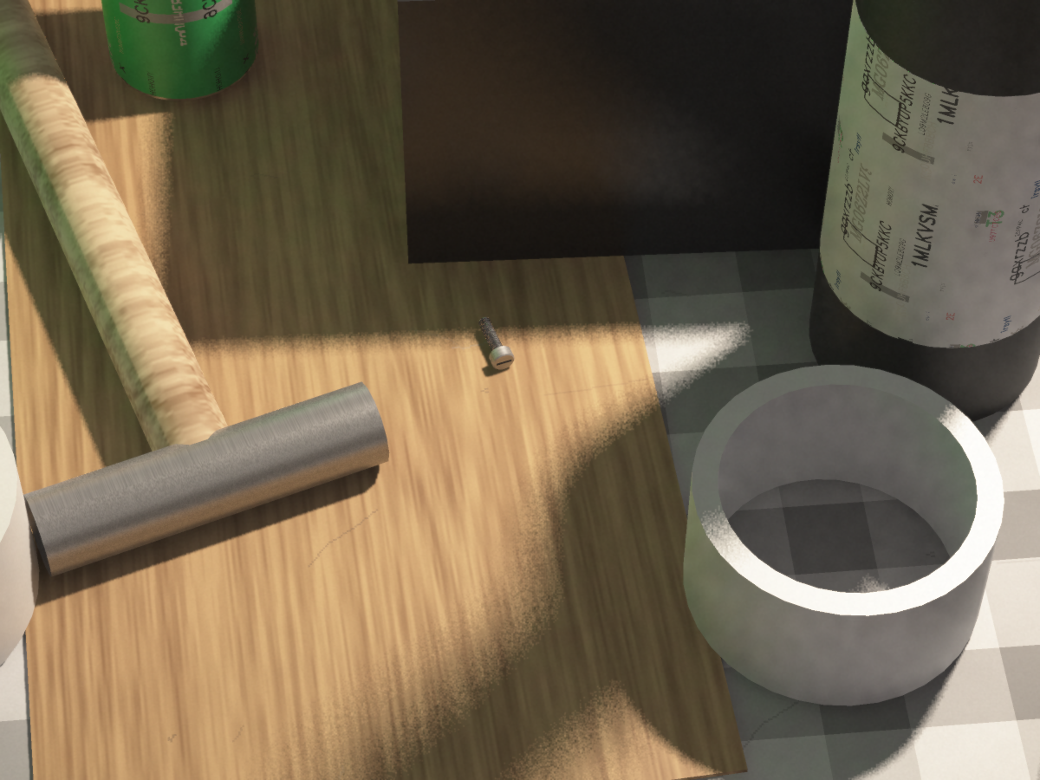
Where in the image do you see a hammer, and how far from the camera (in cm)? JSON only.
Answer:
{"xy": [151, 354], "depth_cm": 85.1}

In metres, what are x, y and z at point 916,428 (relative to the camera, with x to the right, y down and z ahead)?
(0.120, 0.012, 0.819)

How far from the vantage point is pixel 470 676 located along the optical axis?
80.8 centimetres

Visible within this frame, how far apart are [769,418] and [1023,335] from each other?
0.296 feet

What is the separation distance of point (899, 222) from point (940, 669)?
134mm

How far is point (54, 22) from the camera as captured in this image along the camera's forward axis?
3.217ft

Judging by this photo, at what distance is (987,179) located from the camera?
77.8 centimetres

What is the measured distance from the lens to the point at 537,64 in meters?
0.839

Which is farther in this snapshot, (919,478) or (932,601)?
(919,478)

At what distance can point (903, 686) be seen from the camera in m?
0.800

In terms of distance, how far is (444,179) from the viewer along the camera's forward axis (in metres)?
0.878

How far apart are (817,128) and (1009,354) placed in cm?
9.5

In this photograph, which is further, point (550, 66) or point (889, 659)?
point (550, 66)

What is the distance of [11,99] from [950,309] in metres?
0.330

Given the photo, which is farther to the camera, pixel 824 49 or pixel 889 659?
pixel 824 49

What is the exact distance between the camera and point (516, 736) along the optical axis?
0.795 m

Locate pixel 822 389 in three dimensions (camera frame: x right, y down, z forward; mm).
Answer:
(92, 0, 818)

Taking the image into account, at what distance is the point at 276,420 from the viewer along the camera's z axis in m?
0.834
